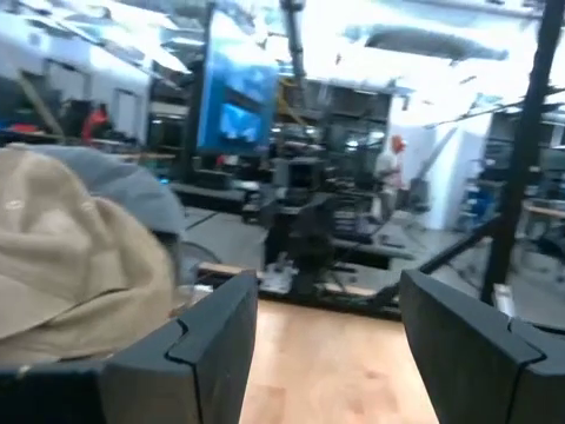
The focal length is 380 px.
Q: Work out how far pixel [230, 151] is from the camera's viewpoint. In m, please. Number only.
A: 1.404
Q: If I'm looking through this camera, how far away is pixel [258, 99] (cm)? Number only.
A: 158.1
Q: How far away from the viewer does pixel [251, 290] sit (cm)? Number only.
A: 9.1
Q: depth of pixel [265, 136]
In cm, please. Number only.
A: 178.4
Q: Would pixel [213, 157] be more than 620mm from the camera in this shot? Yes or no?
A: yes
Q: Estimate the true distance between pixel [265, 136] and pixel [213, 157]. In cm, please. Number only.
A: 55.1
